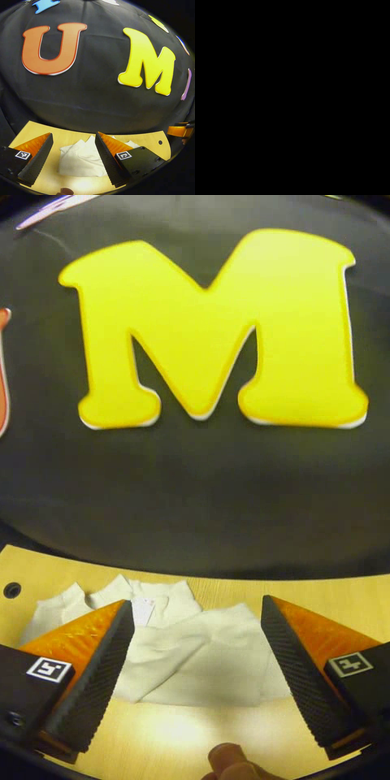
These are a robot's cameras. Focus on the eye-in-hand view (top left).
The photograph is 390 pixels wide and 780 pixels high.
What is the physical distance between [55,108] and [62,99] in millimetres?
71

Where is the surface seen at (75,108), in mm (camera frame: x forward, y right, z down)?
(422, -110, 62)

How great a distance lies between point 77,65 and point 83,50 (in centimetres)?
8.1

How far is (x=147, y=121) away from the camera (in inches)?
21.30

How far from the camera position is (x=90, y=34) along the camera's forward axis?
0.970ft

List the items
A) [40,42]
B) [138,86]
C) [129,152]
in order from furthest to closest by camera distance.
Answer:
[138,86], [40,42], [129,152]

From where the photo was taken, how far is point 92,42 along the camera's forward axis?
31.4 centimetres

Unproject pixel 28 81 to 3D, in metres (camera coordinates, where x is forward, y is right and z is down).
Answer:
(0.326, -0.336, -0.099)

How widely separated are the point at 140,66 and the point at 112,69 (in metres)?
0.150

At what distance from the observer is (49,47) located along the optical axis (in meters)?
0.285

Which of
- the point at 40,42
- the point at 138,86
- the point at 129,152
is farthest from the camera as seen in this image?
the point at 138,86

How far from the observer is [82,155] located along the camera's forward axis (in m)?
0.304

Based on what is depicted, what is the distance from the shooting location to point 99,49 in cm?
33.3

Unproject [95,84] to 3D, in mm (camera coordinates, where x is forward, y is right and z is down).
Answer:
(389, -7, -69)

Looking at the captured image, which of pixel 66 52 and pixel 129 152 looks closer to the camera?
pixel 129 152

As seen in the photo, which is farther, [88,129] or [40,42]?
[88,129]

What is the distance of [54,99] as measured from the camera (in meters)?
0.388

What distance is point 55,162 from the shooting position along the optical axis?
247mm

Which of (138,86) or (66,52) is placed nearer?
(66,52)

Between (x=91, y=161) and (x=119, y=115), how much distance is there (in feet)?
1.017

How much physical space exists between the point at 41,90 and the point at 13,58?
0.288m

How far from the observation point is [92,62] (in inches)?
13.75

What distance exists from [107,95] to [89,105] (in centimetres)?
10.4
